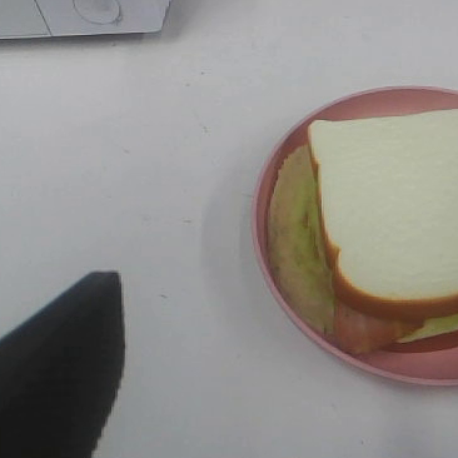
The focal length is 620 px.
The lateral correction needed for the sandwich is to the right.
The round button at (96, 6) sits 43.7 centimeters from the gripper's fingertips.
